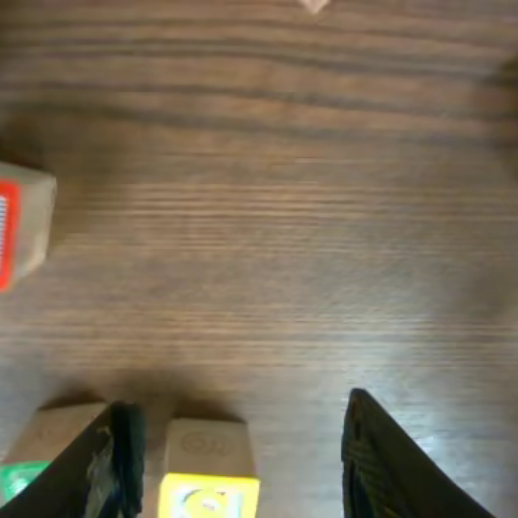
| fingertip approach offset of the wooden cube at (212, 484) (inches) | 1 |
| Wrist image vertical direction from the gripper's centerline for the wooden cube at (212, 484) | down |
